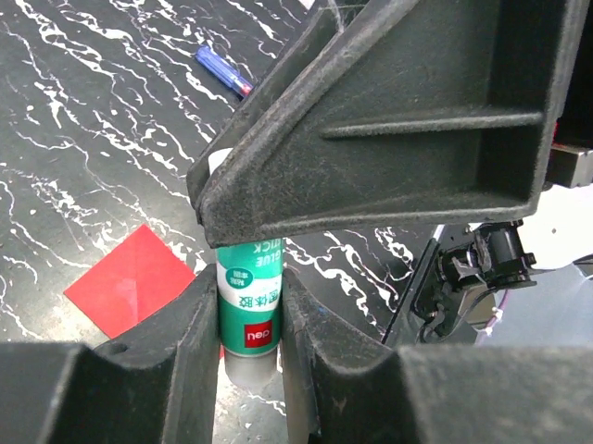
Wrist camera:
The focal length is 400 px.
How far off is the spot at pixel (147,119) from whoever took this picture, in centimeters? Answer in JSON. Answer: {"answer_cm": 48}
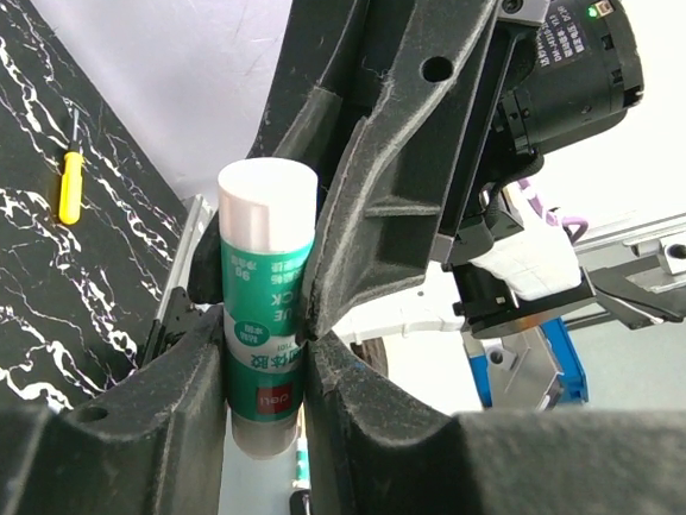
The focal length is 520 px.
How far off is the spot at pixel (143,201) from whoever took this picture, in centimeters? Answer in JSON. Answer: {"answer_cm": 64}
